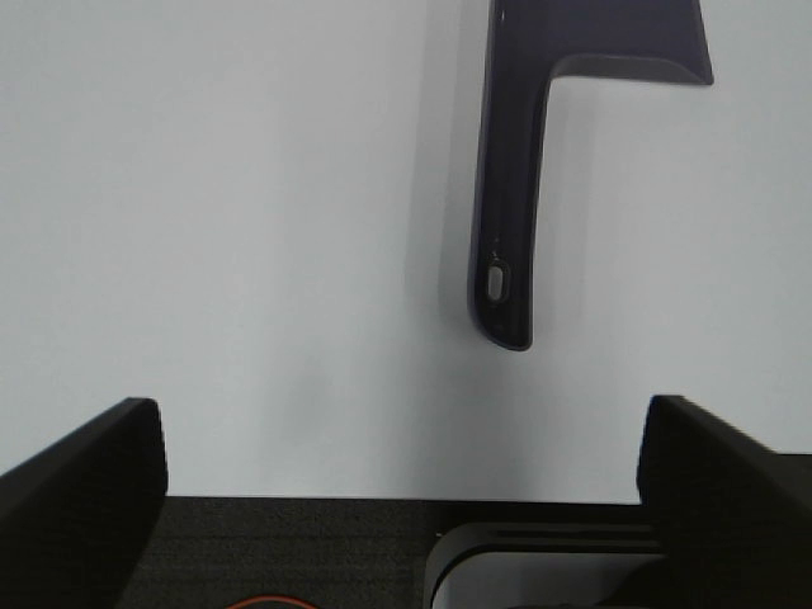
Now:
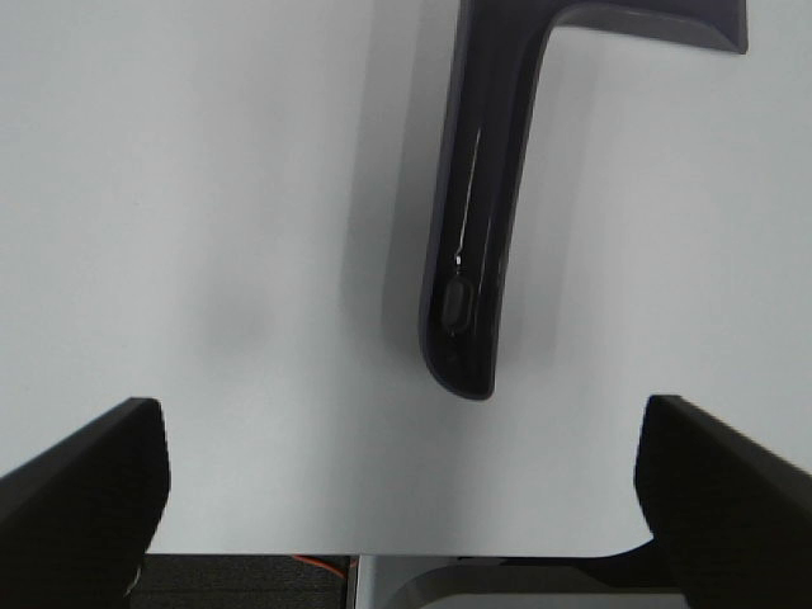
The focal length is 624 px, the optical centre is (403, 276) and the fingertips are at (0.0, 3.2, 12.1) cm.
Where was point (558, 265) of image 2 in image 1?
[579, 258]
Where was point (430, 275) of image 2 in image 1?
[474, 263]
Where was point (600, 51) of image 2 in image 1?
[595, 93]
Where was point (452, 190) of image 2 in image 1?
[486, 201]
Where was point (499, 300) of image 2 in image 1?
[530, 278]
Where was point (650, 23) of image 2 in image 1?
[628, 64]
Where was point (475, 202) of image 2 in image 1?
[505, 209]
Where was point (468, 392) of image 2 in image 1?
[512, 345]
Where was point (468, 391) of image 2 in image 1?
[512, 344]
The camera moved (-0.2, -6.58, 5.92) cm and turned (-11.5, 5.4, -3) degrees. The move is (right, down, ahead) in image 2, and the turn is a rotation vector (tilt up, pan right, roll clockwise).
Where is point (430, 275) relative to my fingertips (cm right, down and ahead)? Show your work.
Same point in image 1: (474, 263)
Lens distortion: small
Without the rotation = (474, 263) rotated by (11.5, -5.4, 3) degrees = (420, 138)
Parallax in y = 138 - 275 = -137 px
Pixels from centre = 138 - 276 = -138 px
Depth = (focal length × move down - pixels from centre × move ahead) / parallax = (624 × (-6.58) - (-138) × 5.92) / (-137) = (-4105.92 - (-816.96)) / (-137) = -3288.96 / (-137) = 24.0 cm
Right of the camera = (x - centre x) × depth / focal length = (430 - 403) × 24.0 / 624 = 1.0 cm
Down from the camera = (y - centre y) × depth / focal length = (275 - 276) × 24.0 / 624 = 0.0 cm
Offset = (right, down, depth) - fingertips = (1.0, 0.0, 24.0) - (0.0, 3.2, 12.1) = (1.0, -3.2, 11.9) cm
Would the fingertips close on that exact spot? no
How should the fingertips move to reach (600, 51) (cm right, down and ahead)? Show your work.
Same point in image 1: (595, 93)
Lens distortion: small
Without the rotation = (595, 93) rotated by (11.5, -5.4, 3) degrees = (558, -37)
Parallax in y = -37 - 51 = -88 px
Pixels from centre = -37 - 276 = -313 px
Depth = (focal length × move down - pixels from centre × move ahead) / parallax = (624 × (-6.58) - (-313) × 5.92) / (-88) = (-4105.92 - (-1852.96)) / (-88) = -2252.96 / (-88) = 25.6 cm
Right of the camera = (x - centre x) × depth / focal length = (600 - 403) × 25.6 / 624 = 8.1 cm
Down from the camera = (y - centre y) × depth / focal length = (51 - 276) × 25.6 / 624 = -9.2 cm
Offset = (right, down, depth) - fingertips = (8.1, -9.2, 25.6) - (0.0, 3.2, 12.1) = (8.1, -12.4, 13.5) cm
Would the fingertips close on that exact spot? no
